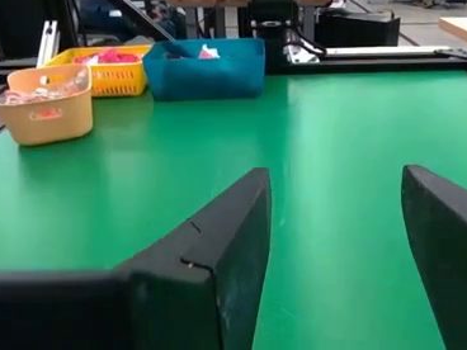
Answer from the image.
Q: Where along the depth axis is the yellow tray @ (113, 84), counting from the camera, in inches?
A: 26.3 in
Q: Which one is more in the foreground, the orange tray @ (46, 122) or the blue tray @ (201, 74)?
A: the orange tray
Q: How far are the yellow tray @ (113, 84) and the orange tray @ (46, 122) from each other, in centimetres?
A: 17.0 cm
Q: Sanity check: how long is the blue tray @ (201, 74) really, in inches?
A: 7.3 in
